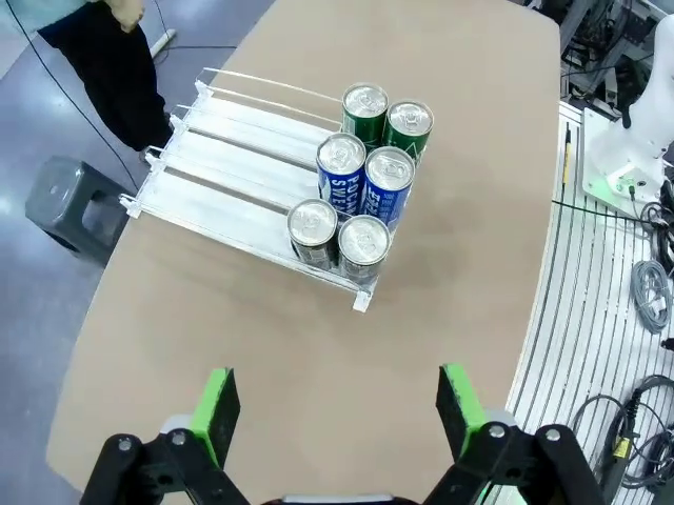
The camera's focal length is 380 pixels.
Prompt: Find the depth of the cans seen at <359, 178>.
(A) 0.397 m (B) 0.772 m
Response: A

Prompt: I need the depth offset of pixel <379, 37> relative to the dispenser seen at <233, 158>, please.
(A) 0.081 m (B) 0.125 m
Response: A

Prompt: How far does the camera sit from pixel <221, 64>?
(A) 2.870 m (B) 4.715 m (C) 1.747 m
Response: C

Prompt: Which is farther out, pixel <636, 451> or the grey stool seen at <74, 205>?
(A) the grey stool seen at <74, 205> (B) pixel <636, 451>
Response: A

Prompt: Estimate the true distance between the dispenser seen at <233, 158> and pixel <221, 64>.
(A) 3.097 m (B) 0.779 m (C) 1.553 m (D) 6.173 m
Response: C

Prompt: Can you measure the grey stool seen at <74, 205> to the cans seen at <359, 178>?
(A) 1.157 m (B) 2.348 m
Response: A

